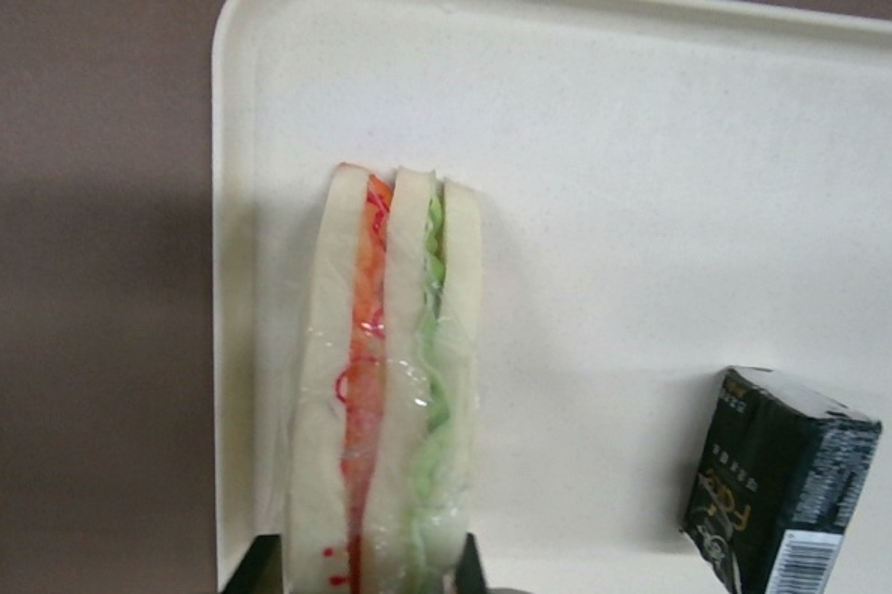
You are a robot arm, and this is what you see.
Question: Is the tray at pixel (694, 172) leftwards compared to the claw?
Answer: No.

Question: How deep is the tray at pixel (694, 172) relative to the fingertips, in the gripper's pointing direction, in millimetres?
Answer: The tray at pixel (694, 172) is 58 mm ahead.

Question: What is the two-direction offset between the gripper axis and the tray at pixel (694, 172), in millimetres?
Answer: Shift 100 mm right and 113 mm up.

